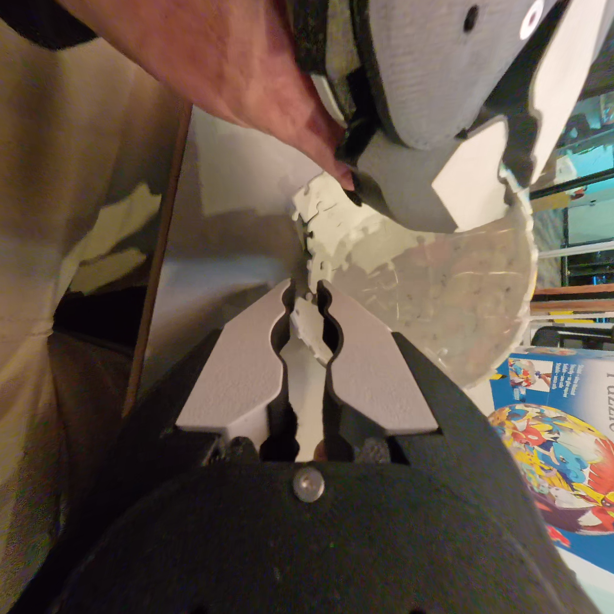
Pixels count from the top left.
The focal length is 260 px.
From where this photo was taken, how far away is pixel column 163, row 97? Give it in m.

0.131 meters

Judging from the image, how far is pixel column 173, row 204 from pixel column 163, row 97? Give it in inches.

2.2 inches

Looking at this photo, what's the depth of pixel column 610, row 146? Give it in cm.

400.2 centimeters

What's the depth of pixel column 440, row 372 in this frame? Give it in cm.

7.9 centimeters

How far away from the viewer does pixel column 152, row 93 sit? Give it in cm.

12.7 centimeters

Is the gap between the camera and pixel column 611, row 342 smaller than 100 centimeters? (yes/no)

no

